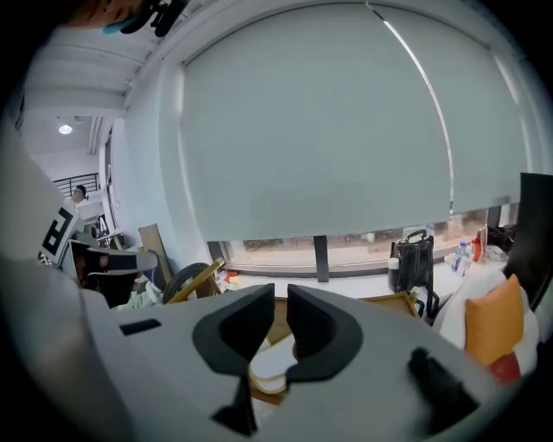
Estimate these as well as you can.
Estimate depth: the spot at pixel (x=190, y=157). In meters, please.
0.845
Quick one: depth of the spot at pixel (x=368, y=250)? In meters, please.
0.929
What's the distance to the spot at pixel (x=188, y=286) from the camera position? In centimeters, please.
35.8
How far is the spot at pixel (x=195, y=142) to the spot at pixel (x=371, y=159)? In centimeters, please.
115.4
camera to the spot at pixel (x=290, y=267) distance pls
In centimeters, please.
99.8
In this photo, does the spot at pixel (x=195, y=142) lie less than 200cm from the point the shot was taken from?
Yes.
